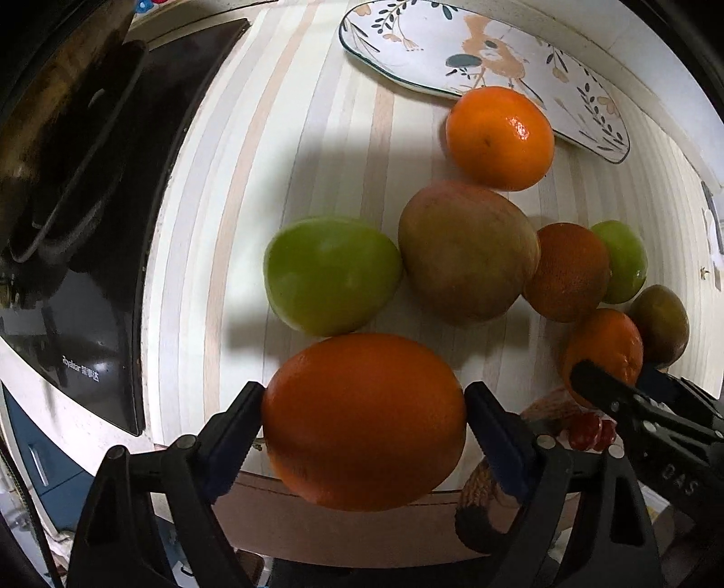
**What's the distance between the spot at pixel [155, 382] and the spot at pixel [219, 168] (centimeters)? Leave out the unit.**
14.1

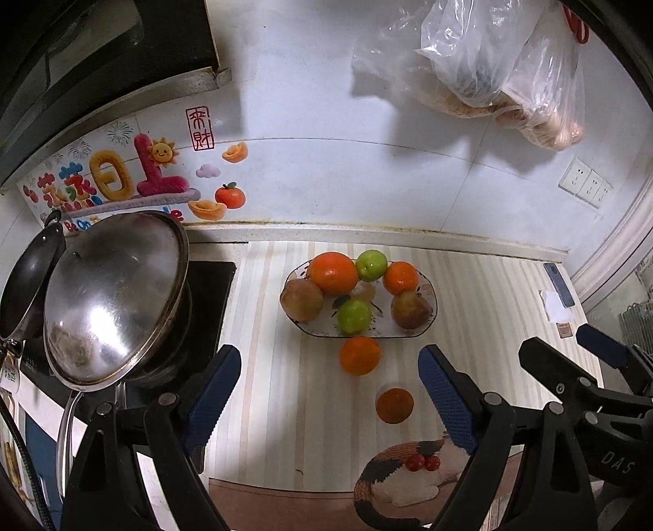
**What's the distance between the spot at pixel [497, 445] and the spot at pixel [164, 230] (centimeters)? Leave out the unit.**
41.7

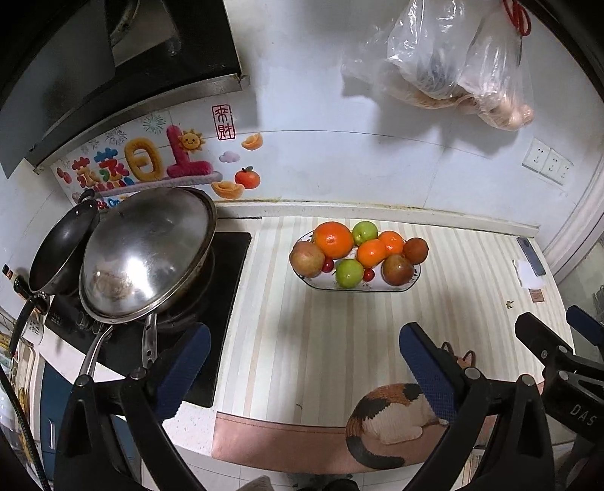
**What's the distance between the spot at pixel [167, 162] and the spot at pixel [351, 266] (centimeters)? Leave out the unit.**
49.5

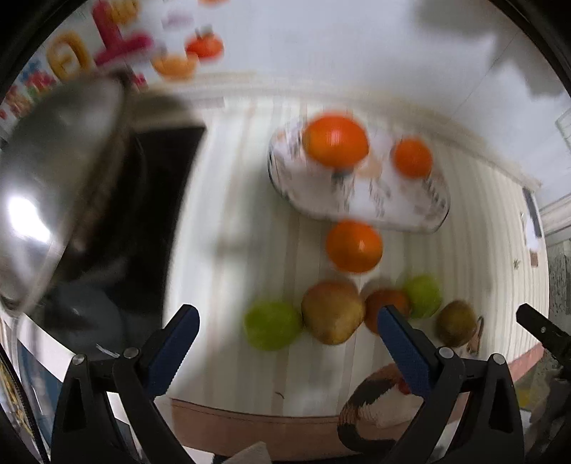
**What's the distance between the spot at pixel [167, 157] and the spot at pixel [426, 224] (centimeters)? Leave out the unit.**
38.8

